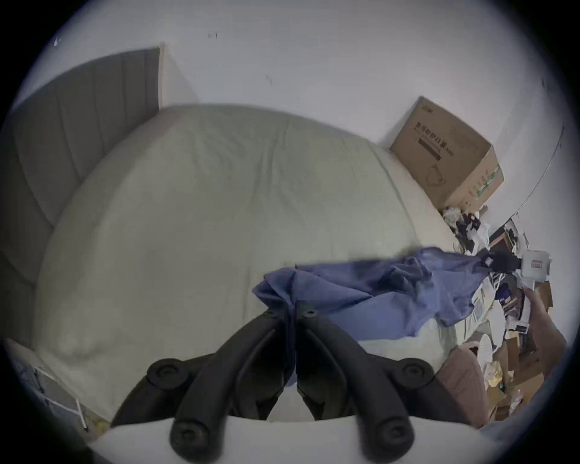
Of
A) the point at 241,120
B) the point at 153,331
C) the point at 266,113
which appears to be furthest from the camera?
the point at 266,113

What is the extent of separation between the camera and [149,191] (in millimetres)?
287

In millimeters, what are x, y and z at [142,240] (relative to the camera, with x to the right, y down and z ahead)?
(-264, 13, 231)

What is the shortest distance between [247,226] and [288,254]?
9.2 centimetres

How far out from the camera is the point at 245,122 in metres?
0.580

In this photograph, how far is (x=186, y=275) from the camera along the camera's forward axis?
0.756 ft

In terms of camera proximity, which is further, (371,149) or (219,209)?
(371,149)

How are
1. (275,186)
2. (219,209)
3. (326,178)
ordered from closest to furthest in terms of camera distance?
(219,209)
(275,186)
(326,178)

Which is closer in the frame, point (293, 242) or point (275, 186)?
point (293, 242)

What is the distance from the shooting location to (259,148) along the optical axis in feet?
1.571

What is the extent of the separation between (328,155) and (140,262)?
63.0 centimetres

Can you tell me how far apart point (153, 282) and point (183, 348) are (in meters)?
0.111

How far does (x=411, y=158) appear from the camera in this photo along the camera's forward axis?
2.797 feet

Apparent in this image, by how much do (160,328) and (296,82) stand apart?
41.84 inches

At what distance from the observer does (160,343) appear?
0.537 feet

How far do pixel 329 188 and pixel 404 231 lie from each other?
271mm

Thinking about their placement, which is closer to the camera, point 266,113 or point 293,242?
point 293,242

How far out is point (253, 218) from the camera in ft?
1.065

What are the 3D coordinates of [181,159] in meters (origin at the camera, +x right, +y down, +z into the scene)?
(-0.287, -0.193, 0.367)

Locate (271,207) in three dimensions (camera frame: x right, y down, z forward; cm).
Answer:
(-4.0, -5.2, 35.2)

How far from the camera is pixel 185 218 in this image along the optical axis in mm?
281

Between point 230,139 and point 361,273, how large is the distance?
1.723 feet

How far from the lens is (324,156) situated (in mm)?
566
